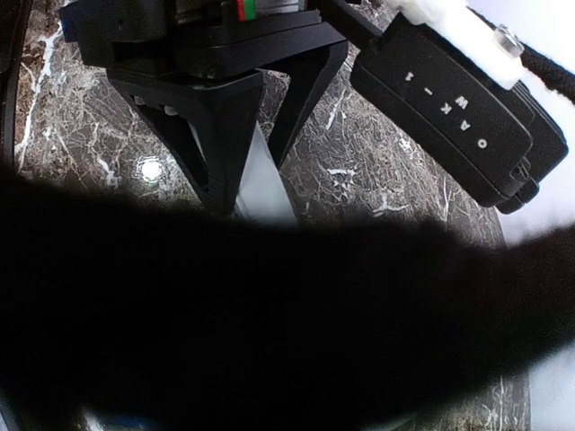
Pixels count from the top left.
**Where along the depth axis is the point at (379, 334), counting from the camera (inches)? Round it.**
12 in

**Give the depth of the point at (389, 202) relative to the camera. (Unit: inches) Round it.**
14 in

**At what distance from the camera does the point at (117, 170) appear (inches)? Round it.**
9 in

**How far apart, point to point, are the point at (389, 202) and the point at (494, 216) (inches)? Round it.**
12 in

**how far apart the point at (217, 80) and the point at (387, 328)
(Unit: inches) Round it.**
12 in

